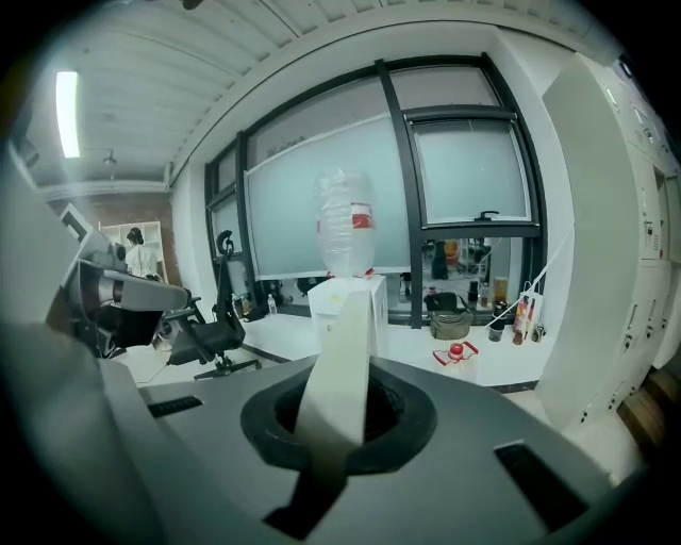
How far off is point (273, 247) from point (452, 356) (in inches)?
65.64

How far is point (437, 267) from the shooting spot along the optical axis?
113.4 centimetres

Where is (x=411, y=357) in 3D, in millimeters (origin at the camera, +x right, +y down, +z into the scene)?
(396, 501, 851)

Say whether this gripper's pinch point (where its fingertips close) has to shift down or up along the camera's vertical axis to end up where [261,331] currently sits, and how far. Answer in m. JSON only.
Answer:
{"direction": "down", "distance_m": 0.491}

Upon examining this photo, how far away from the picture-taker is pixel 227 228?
1787 millimetres

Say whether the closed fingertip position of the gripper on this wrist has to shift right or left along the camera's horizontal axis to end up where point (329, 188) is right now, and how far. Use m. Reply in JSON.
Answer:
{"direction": "left", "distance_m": 0.052}

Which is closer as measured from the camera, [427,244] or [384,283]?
[384,283]

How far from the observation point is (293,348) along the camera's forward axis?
1.22m

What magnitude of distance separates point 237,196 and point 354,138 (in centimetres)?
137.5

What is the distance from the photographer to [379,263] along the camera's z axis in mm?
1186

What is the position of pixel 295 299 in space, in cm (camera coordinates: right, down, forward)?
(-51.9, 27.5, 161.6)

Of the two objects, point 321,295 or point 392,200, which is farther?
point 392,200

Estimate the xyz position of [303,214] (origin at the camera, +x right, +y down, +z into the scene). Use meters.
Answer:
(-0.361, -0.519, 1.334)

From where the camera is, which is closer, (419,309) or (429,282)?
(419,309)

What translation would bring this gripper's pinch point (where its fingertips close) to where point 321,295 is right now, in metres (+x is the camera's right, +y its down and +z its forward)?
(-0.088, 0.038, 0.544)

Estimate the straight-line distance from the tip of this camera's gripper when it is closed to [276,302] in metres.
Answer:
1.77

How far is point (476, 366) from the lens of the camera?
60.1cm

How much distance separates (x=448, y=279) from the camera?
1.16m

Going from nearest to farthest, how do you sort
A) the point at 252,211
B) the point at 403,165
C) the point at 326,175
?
the point at 326,175 < the point at 403,165 < the point at 252,211

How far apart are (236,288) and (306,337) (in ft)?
5.13

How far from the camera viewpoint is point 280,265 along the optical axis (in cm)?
155.6

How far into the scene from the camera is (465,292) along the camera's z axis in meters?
1.16

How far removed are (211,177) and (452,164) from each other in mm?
3012

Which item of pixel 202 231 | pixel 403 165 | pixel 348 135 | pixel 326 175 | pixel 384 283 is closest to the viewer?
pixel 326 175

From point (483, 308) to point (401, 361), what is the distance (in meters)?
0.91

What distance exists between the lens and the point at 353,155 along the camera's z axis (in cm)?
107.5

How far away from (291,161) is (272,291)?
135.9 cm
